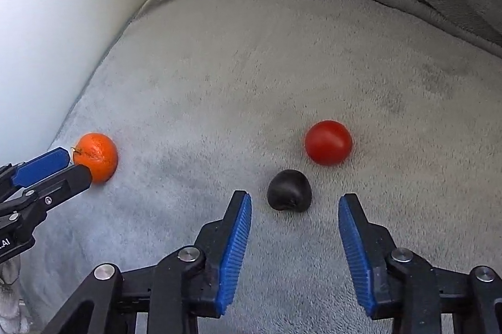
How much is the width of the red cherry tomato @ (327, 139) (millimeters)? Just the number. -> 24
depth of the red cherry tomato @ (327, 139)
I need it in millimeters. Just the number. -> 147
